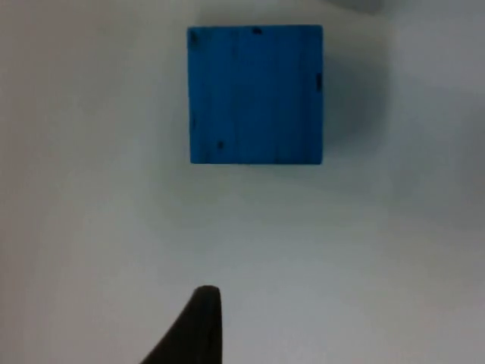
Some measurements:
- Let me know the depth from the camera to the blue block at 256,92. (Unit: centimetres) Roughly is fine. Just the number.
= 17
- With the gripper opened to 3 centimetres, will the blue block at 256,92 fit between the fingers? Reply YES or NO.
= NO.
